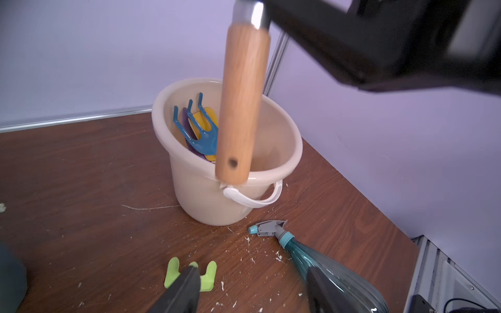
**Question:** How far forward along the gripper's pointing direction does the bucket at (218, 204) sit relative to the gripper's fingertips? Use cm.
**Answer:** 14.8 centimetres

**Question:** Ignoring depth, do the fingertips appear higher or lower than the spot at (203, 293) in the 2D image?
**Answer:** higher

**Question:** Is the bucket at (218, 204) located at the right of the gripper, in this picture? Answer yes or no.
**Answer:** no

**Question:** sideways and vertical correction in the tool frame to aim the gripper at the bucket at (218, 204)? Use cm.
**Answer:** 4.8 centimetres to the left; 7.5 centimetres down

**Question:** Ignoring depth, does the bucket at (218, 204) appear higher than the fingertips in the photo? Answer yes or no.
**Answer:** yes

